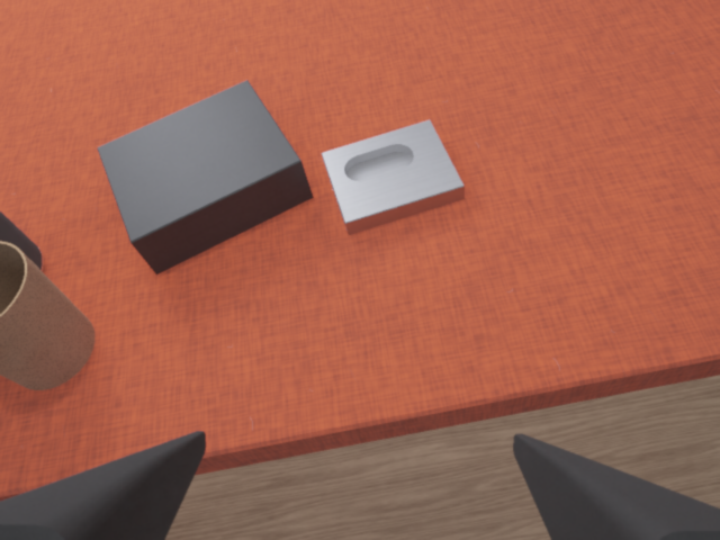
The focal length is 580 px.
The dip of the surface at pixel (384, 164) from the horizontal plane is 0 degrees.
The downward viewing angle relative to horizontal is 56 degrees.
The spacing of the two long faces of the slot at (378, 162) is 2.4 centimetres.
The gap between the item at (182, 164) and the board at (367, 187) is 1.4 centimetres.
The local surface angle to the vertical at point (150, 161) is 90 degrees.
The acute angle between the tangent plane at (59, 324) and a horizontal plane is 87 degrees.
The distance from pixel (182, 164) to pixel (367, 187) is 12.0 centimetres.
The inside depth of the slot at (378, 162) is 0.7 centimetres.
